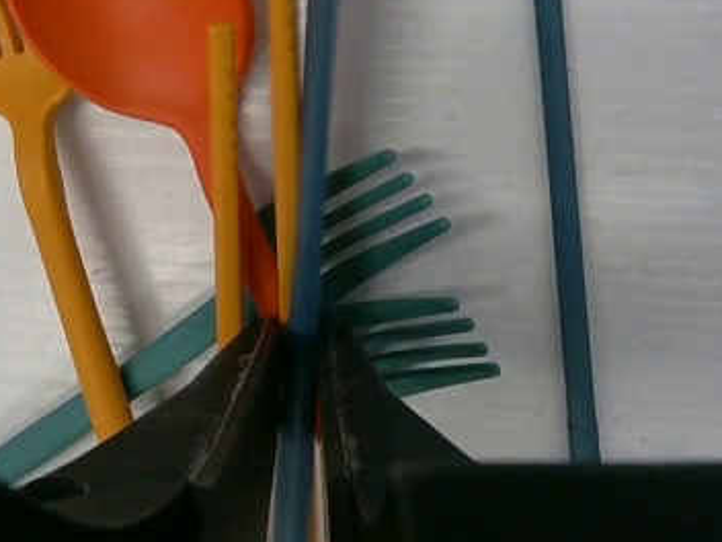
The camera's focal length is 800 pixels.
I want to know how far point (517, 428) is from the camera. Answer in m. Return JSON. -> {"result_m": 0.159}
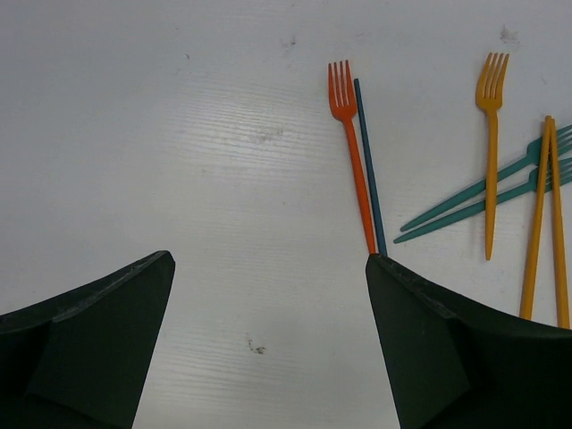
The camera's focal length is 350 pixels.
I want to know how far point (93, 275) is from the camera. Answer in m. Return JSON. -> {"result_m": 0.309}
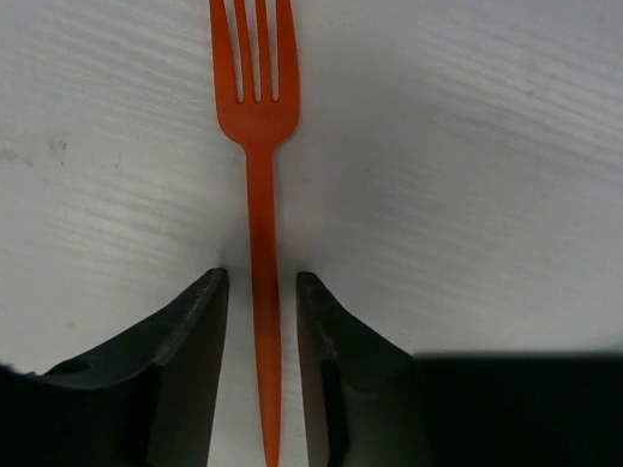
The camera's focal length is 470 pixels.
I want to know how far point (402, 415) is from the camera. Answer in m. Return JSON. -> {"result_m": 0.037}
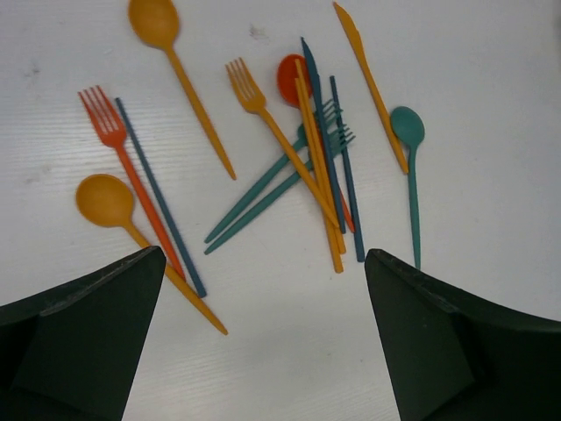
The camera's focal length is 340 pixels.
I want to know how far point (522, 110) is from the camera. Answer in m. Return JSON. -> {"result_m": 0.395}
